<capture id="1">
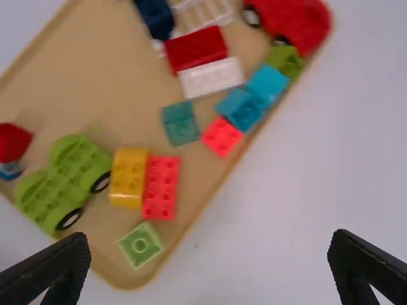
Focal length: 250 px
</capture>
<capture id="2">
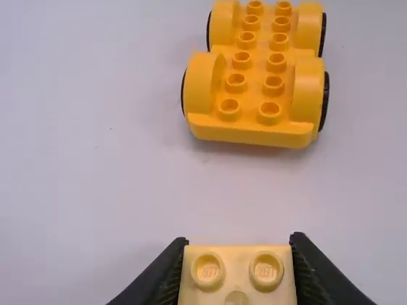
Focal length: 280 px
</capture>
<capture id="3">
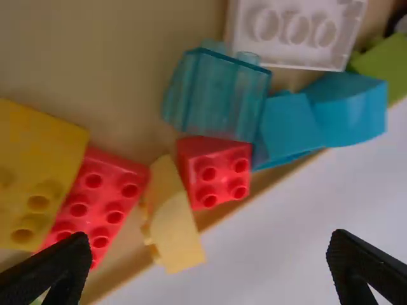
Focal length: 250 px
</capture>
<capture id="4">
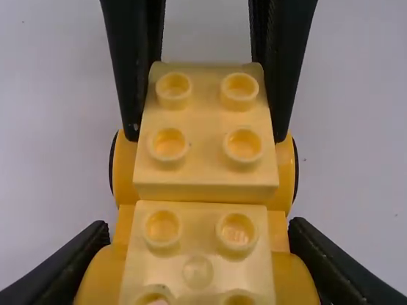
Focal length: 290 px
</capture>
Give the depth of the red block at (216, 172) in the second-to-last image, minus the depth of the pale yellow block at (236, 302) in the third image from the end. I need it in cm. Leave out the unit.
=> 4.2
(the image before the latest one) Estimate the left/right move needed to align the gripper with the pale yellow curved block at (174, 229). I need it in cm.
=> left 1.6
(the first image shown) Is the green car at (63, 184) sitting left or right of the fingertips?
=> left
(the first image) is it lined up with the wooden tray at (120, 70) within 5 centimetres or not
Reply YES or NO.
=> NO.
